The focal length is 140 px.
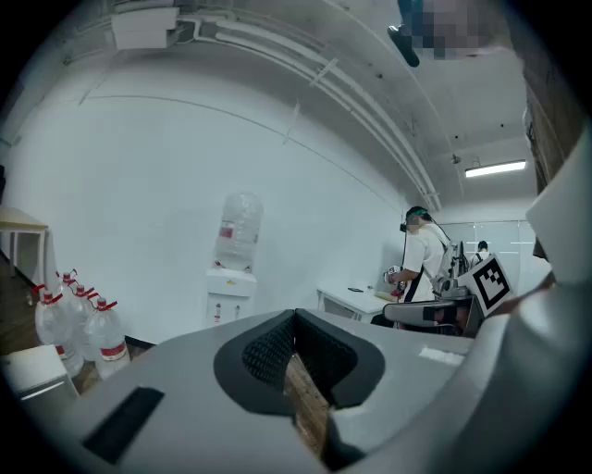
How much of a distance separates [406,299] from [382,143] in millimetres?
2049

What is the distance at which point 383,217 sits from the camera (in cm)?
205.0

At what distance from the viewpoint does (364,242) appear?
1.790 meters

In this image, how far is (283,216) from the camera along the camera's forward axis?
4.160 ft

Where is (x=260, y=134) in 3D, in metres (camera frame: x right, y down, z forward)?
(-0.348, -0.999, 1.187)

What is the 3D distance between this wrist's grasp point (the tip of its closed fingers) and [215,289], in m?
0.818

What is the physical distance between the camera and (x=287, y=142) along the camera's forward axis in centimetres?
131.9

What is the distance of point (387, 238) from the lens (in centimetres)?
207.9

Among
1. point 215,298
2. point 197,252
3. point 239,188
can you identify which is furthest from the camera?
point 239,188

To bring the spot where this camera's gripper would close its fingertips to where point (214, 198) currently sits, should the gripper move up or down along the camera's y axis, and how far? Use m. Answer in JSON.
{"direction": "up", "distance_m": 0.347}

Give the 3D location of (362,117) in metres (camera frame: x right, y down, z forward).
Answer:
(0.850, -1.521, 1.375)

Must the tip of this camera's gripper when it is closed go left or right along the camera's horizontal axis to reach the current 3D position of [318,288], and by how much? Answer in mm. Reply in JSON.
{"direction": "right", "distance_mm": 231}

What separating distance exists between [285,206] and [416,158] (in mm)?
2259

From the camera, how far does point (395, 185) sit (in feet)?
7.667

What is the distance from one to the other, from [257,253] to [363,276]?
1.440m

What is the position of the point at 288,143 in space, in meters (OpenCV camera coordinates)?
(-0.080, -0.980, 1.322)

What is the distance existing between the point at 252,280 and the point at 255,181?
0.823 m

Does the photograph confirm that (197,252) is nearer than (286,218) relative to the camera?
Yes

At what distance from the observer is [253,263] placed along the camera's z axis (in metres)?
1.124

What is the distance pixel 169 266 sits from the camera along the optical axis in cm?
81.7

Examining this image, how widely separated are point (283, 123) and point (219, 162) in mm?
852

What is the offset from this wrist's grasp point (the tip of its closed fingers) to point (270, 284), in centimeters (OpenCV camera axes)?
(-22.8, 37.7, 107.1)

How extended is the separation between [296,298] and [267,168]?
1260 mm

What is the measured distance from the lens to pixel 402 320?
152 mm

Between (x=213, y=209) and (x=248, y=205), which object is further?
(x=213, y=209)

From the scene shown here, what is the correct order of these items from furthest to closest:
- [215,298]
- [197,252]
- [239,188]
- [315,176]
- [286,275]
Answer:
[315,176], [286,275], [239,188], [197,252], [215,298]

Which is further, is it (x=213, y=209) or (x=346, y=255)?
(x=346, y=255)
